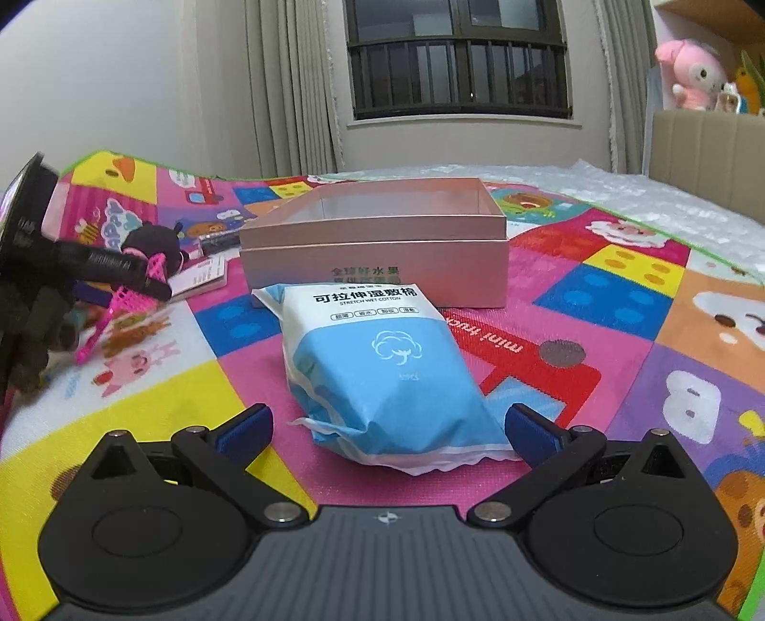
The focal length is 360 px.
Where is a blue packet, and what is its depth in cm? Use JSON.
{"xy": [383, 387], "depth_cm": 11.0}
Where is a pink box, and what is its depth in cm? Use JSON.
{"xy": [431, 233], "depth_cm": 23.1}
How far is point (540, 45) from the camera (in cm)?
158.2
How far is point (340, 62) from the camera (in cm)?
175.4
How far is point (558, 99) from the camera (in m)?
1.77
